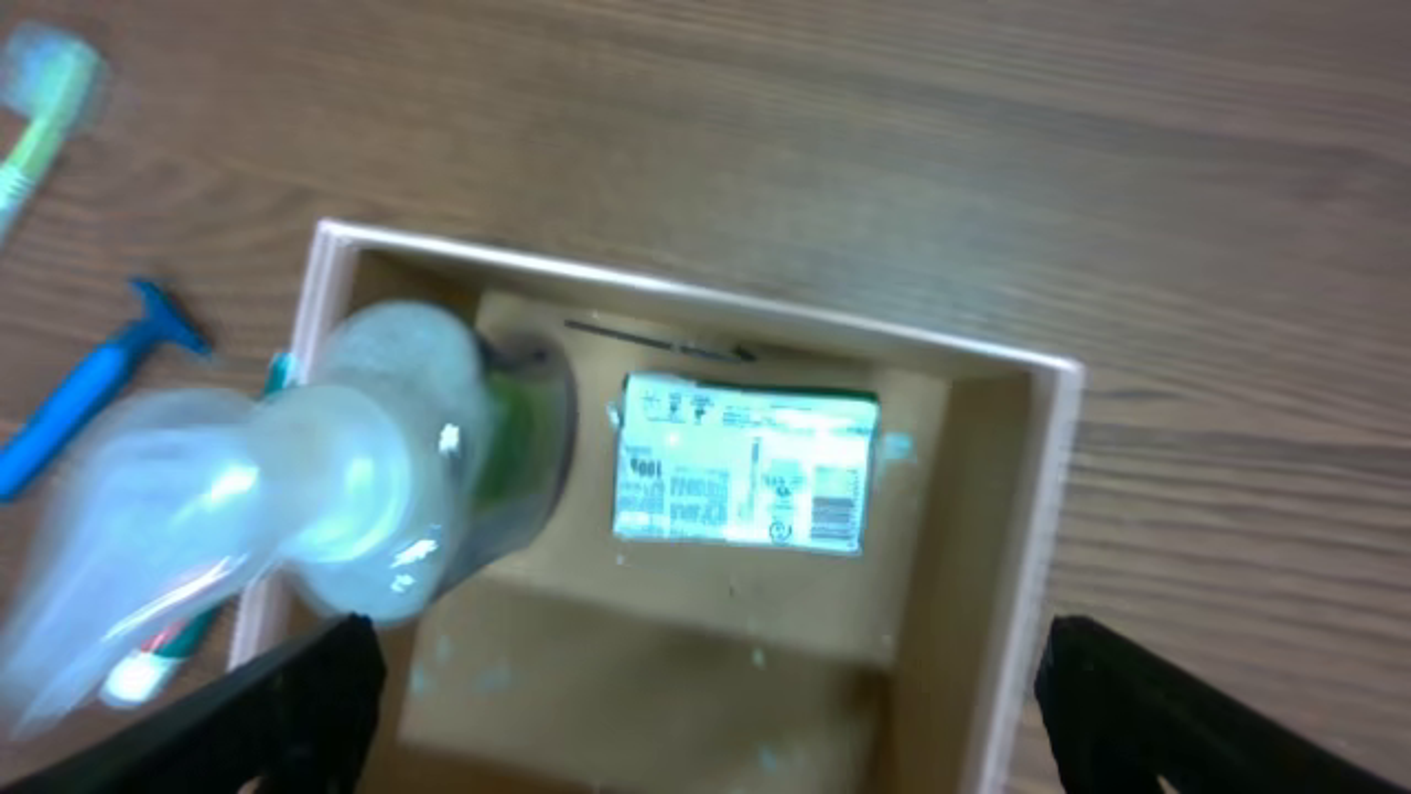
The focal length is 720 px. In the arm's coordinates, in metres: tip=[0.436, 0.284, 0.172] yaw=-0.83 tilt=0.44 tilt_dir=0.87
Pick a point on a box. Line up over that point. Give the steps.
Box: at (625, 664)
Going straight down, the gripper lands at: (727, 502)
Gap right in the image ≈ -0.040 m
Gap up in the image ≈ -0.068 m
Image right, in the arm's axes = (cos(yaw), sin(yaw)) = (cos(-0.83), sin(-0.83)) = (0.675, -0.738)
Image up, in the arm's axes = (-sin(yaw), cos(yaw)) = (0.738, 0.675)
Move = gap right × image right + gap up × image up = -0.040 × (0.675, -0.738) + (-0.068) × (0.738, 0.675) = (-0.077, -0.016) m
New position = tip + move = (0.436, 0.284) + (-0.077, -0.016) = (0.359, 0.268) m
Distance to move = √((-0.077)² + (-0.016)²) = 0.079 m
Already lined up (within 0.02 m)? 0.079 ≥ 0.02, so no
